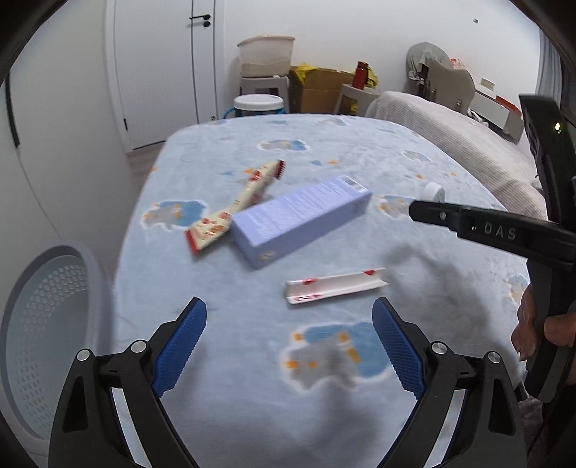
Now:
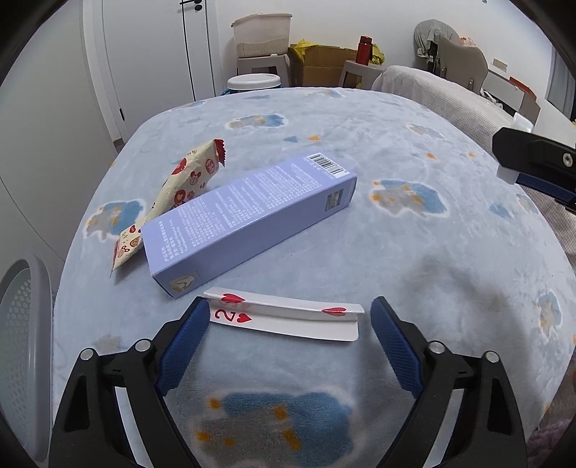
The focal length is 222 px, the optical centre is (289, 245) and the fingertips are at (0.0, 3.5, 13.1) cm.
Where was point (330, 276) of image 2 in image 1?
[360, 254]
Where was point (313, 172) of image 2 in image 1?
[345, 188]
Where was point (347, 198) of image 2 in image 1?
[364, 207]
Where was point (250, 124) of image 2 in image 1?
[279, 147]
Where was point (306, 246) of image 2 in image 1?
[342, 237]
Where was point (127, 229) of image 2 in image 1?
[200, 221]
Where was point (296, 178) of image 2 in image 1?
[336, 192]
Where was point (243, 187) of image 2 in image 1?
[304, 195]
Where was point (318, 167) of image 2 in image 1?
[347, 185]
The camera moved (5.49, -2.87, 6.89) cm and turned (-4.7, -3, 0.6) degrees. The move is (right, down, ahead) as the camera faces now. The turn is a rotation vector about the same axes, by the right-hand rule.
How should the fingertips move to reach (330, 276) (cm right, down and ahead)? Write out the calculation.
In image 1: (360, 254)
Lens distortion: too large to triangulate
Estimated depth ≈ 13.7 cm
Right of the camera = (x - centre x) · depth / focal length = (330 - 289) · 13.7 / 222 = 2.5 cm
Down from the camera = (y - centre y) · depth / focal length = (276 - 245) · 13.7 / 222 = 1.9 cm
Offset = (right, down, depth) - fingertips = (2.5, 1.9, 13.7) - (0.0, 3.5, 13.1) = (2.5, -1.6, 0.6) cm
If I closed now, would that point be between the fingertips? maybe
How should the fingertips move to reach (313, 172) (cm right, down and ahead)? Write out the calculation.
In image 1: (345, 188)
Lens distortion: too large to triangulate
Estimated depth ≈ 15.1 cm
Right of the camera ≈ 1.7 cm
Down from the camera ≈ -5.2 cm
Offset = (right, down, depth) - fingertips = (1.7, -5.2, 15.1) - (0.0, 3.5, 13.1) = (1.7, -8.7, 2.0) cm
If I closed now, would that point be between the fingertips? no
